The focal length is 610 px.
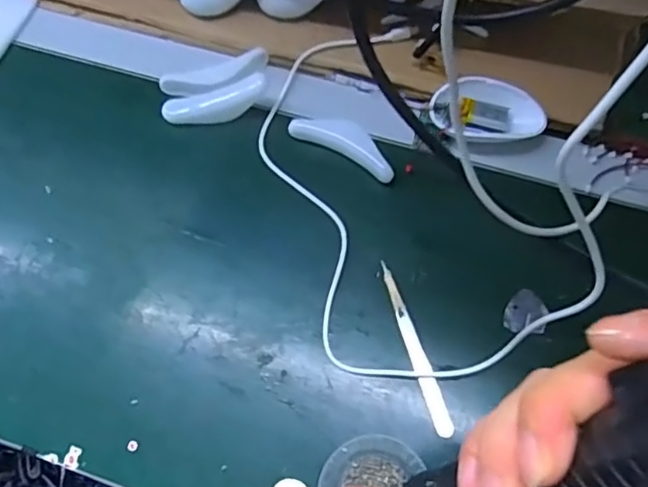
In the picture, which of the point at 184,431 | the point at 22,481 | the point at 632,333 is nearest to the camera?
the point at 632,333

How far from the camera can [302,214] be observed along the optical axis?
0.457 metres

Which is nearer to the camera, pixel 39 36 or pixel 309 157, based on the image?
pixel 309 157

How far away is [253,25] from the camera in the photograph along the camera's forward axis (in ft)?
1.719

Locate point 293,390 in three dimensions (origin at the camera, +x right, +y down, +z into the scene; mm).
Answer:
(-21, 101, 417)

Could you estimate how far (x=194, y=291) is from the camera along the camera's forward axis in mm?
444

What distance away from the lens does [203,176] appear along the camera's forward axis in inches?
18.56

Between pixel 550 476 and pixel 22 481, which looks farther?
pixel 22 481

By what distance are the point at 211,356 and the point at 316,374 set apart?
0.076 metres

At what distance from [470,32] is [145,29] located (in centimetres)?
27.7

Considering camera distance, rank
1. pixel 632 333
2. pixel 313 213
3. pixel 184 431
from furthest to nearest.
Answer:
pixel 313 213
pixel 184 431
pixel 632 333

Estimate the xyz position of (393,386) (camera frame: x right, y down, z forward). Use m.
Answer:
(0.047, 0.097, 0.411)

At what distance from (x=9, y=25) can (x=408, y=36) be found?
0.347 metres

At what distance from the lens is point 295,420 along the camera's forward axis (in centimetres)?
40.6

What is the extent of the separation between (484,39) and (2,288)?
1.402 ft

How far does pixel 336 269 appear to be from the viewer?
44.2cm

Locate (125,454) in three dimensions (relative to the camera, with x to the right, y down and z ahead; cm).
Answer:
(-13.5, 14.2, 41.1)

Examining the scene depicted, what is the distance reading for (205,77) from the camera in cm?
49.3

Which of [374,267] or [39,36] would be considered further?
[39,36]

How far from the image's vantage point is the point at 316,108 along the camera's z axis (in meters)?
0.496

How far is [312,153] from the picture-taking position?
478 mm

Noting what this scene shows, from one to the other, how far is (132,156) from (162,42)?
0.114 m

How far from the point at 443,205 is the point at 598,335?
0.953 ft
